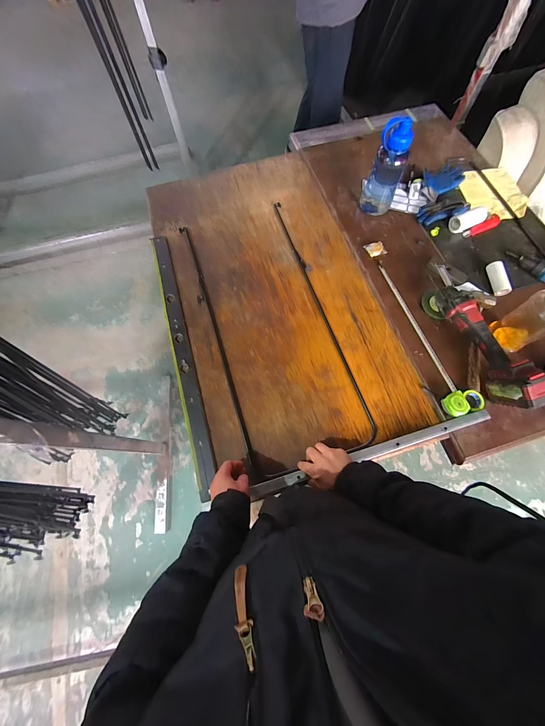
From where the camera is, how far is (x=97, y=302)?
176.3 cm

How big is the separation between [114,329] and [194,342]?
119.1cm

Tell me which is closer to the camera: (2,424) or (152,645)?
(152,645)

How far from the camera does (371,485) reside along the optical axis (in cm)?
50.8

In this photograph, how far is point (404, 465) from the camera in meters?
1.379

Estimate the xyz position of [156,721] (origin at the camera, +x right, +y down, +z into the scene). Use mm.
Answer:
(-85, 263, 196)

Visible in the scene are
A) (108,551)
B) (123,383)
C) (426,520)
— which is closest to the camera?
(426,520)

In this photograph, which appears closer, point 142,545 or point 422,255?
point 422,255

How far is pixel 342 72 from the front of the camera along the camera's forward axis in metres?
1.479

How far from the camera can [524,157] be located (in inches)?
41.76

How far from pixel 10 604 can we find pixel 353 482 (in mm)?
1731

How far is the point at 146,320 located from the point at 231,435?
1289mm

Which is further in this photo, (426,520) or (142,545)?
(142,545)

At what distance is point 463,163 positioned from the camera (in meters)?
1.050

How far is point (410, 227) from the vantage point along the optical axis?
95.2 cm

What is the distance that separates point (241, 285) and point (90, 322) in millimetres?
1370

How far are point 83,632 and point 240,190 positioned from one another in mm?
1983

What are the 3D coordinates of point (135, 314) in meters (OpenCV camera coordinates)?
(-0.876, -0.311, 1.710)

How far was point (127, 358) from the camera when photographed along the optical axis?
1630 mm

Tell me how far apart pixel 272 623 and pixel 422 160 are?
145.5 cm

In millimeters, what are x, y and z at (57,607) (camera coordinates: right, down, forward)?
(-977, 1111, 1213)

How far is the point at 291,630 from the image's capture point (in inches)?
7.66

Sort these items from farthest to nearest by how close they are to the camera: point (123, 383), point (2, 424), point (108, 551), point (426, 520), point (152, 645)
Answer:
1. point (123, 383)
2. point (108, 551)
3. point (2, 424)
4. point (426, 520)
5. point (152, 645)
